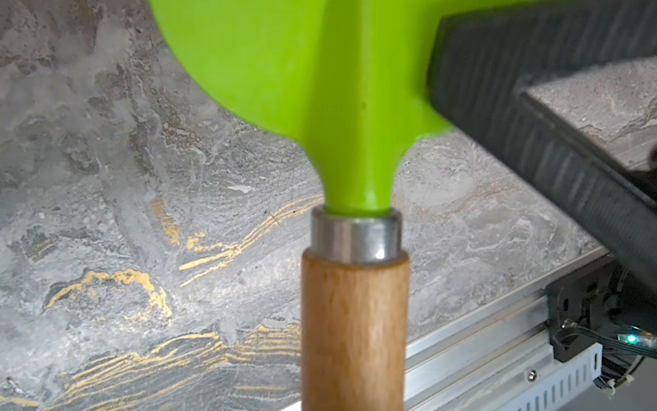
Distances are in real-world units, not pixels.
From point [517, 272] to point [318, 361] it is 0.28 metres.
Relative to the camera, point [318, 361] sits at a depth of 0.08 metres.
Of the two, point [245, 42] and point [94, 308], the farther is point [94, 308].
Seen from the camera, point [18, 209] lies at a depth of 0.18 metres.
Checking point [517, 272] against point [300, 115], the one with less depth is point [300, 115].
